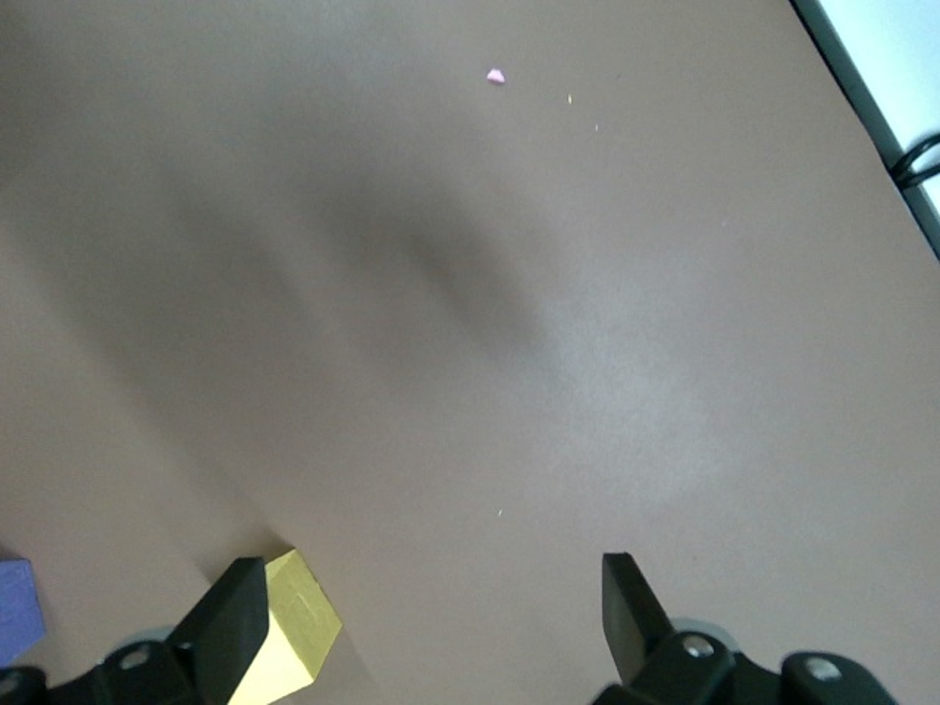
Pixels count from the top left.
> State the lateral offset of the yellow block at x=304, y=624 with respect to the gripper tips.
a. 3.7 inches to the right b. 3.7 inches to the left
b.
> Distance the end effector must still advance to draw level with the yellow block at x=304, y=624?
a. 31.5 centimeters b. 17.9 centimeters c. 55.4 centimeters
b.
